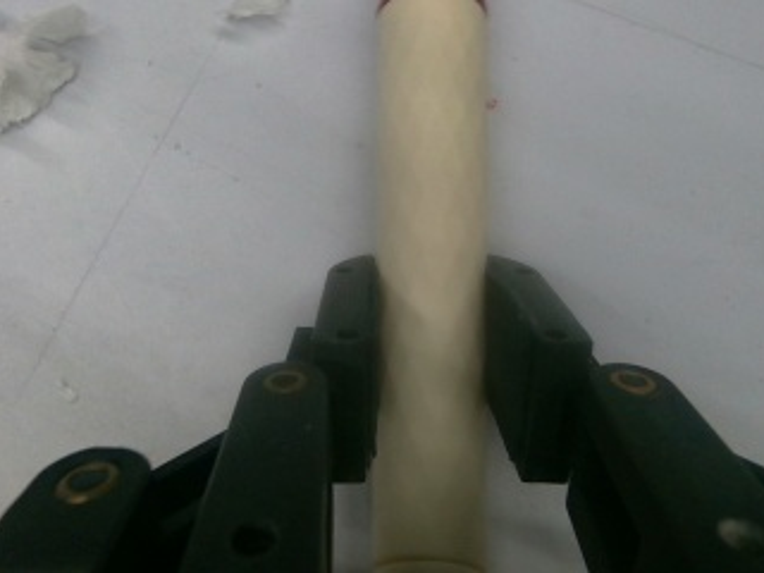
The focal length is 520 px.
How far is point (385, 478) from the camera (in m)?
0.083
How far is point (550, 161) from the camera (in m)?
0.118
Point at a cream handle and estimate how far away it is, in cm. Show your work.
Pixel: (430, 180)
Endpoints: (382, 286), (480, 287)
Apparent span = √((480 - 382)² + (287 - 286)²) = 98 px
Real span ≈ 1.7 cm
Distance = focal length · real span / apparent span = 520 · 1.7 / 98 = 9.0 cm
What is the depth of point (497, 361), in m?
0.083
